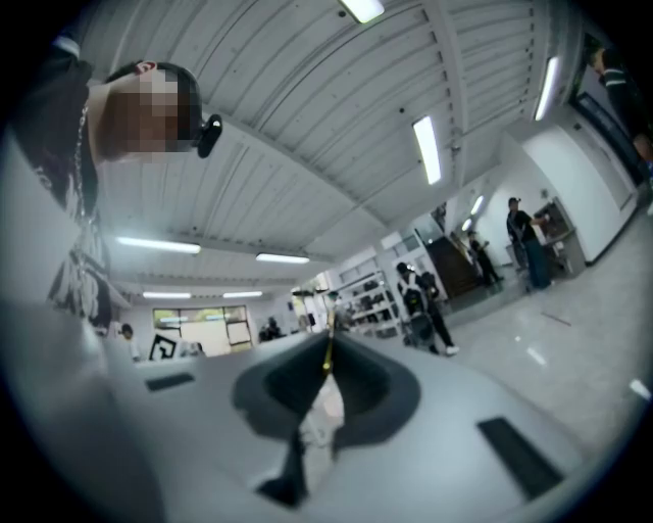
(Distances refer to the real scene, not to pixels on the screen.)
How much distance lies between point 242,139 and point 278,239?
2161 millimetres

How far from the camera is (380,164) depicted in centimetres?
203.3

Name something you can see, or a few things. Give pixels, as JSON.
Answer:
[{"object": "spoon", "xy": [328, 351]}]

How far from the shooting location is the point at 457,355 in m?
1.645

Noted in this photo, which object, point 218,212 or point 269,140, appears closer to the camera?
point 269,140

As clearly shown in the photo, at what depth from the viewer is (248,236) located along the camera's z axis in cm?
261.4

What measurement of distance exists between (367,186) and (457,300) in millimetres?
4046

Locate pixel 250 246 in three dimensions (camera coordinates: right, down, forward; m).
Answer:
(-1.627, -0.206, 2.848)

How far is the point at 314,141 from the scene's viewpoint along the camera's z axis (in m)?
1.468

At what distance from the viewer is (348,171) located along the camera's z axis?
2001mm

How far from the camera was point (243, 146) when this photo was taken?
123.6 cm

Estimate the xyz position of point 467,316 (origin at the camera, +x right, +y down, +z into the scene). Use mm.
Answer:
(2941, 1282, 2540)

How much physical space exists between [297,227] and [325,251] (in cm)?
167.2

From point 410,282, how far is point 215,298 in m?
6.464

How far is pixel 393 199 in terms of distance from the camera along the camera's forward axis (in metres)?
2.968

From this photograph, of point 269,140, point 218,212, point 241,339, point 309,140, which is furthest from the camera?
point 241,339

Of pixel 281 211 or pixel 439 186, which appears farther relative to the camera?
pixel 439 186

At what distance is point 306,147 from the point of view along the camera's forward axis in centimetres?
150.8
